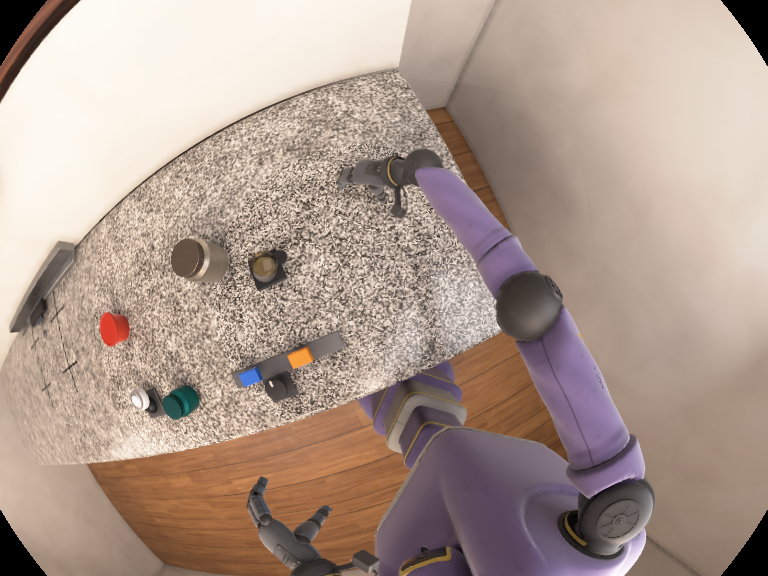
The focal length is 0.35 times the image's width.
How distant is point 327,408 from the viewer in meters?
0.609

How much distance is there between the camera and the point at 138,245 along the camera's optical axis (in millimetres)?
568

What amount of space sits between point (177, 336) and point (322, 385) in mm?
436

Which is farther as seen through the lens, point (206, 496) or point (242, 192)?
point (206, 496)

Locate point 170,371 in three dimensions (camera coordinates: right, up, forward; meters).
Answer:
(-0.616, -0.241, 0.571)

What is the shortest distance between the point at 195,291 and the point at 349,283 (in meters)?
0.420

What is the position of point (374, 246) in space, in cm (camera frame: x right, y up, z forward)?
(-2.2, 9.8, 62.6)

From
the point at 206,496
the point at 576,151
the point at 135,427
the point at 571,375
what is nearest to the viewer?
the point at 571,375

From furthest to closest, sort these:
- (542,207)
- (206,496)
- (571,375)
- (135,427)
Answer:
(206,496), (542,207), (135,427), (571,375)

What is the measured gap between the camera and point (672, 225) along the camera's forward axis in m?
0.526

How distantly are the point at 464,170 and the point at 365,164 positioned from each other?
136.3cm

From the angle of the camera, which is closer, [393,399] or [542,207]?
[393,399]

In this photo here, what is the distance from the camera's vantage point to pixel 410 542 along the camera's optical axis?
0.337 meters

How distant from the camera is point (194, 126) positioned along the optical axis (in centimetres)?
52.2

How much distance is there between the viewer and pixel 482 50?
96.9 centimetres

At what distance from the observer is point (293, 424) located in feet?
4.898

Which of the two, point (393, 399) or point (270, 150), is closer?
point (270, 150)

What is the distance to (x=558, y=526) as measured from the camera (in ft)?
0.630

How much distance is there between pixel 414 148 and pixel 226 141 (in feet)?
1.777

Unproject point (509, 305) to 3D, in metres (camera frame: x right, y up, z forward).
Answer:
(0.150, -0.021, 0.296)

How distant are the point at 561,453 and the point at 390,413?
1.887m

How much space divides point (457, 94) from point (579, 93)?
96.1cm

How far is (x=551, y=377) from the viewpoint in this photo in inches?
9.90
